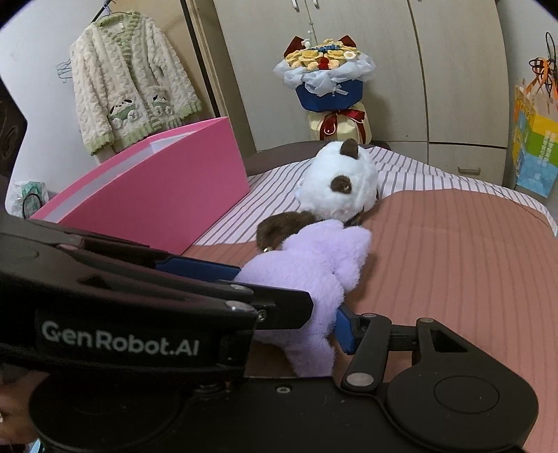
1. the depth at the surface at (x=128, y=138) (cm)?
approximately 85.0 cm
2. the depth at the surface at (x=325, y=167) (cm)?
approximately 22.4 cm
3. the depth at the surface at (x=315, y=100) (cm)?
approximately 62.8 cm
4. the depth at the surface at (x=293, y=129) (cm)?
approximately 95.6 cm
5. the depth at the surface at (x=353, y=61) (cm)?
approximately 53.2 cm
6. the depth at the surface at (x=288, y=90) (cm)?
approximately 85.7 cm
